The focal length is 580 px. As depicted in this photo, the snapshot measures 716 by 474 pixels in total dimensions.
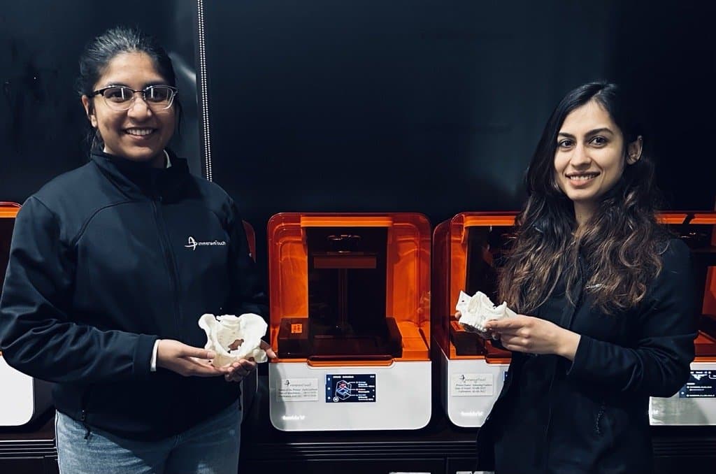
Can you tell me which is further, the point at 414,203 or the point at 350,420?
the point at 414,203

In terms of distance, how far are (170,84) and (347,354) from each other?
730 mm

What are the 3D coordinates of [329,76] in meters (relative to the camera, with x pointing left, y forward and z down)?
(0.08, 1.69, -0.47)

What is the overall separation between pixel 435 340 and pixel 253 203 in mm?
659

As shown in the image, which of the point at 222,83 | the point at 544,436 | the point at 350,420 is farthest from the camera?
the point at 222,83

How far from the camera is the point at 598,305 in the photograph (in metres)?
1.03

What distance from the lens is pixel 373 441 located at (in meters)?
1.40

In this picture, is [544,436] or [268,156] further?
[268,156]

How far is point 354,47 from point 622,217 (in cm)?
94

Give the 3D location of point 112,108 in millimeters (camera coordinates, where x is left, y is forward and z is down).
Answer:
(436, 1035, -229)

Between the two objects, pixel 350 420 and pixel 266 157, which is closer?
pixel 350 420

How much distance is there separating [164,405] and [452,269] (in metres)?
0.78

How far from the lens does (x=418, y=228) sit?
1.54 m

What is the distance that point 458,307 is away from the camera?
3.75 feet

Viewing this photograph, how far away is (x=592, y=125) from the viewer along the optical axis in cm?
105

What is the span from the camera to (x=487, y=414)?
1.41m

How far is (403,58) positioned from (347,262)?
0.65 m

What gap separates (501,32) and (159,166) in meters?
1.07

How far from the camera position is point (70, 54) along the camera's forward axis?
5.47ft

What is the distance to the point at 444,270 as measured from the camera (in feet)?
5.06

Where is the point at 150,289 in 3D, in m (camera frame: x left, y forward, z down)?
(0.37, 1.04, 0.09)

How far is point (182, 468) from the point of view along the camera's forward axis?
111 cm

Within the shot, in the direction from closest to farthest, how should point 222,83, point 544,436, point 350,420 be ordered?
point 544,436 < point 350,420 < point 222,83
